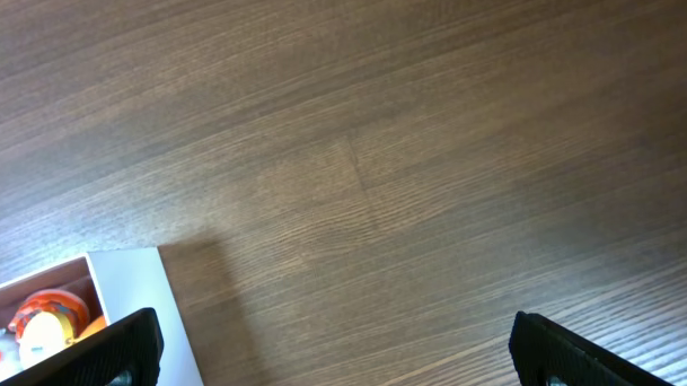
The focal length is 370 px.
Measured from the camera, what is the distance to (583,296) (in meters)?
0.32

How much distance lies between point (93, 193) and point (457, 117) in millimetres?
360

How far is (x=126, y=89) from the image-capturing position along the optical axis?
0.36 m

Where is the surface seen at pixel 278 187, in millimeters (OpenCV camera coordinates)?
(-62, -5, 347)

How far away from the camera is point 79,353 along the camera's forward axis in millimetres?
67

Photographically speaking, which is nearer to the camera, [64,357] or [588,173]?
[64,357]

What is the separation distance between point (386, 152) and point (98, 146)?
28.3cm

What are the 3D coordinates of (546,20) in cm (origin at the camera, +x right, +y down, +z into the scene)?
(20.0, -16.9, 35.6)

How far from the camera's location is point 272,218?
1.130 feet

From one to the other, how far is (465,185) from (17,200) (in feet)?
1.42

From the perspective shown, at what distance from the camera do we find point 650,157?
1.103 ft

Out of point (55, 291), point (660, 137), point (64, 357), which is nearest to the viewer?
point (64, 357)

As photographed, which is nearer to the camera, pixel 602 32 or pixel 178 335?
pixel 178 335

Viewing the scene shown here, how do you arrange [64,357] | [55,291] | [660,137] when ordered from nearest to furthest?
1. [64,357]
2. [55,291]
3. [660,137]

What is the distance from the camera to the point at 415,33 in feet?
1.18

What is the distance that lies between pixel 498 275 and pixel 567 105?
176mm

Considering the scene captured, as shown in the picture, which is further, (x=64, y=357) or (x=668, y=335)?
(x=668, y=335)

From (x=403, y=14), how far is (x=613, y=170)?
0.818 feet

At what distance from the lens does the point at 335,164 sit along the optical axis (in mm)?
348

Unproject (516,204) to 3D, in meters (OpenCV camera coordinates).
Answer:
(0.160, 0.011, 0.336)

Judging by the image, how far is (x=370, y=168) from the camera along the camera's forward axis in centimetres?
34.6

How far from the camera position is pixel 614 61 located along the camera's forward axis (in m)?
0.35

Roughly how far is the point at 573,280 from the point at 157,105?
427 millimetres
